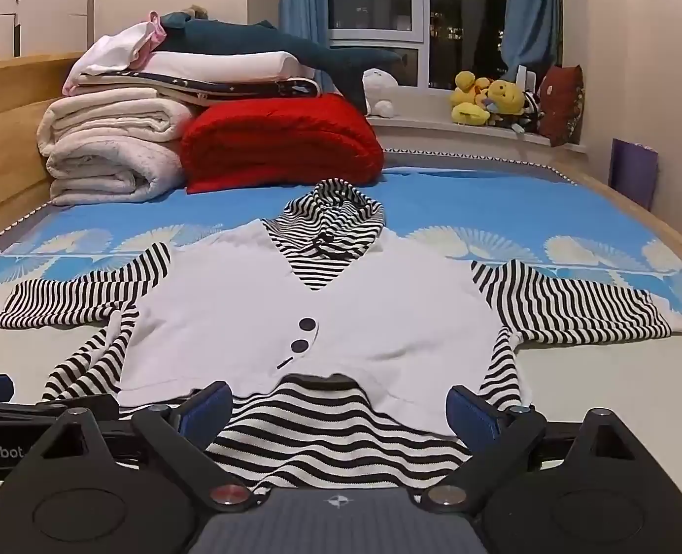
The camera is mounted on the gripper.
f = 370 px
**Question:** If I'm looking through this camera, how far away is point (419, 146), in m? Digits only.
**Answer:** 1.448

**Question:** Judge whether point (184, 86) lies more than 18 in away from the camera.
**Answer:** yes

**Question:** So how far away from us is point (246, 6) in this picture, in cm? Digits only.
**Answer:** 119.3

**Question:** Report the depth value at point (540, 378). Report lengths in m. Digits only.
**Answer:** 0.371

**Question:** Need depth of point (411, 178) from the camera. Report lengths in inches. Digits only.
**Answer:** 44.3

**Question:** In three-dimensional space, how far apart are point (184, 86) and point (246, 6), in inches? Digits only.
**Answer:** 23.2

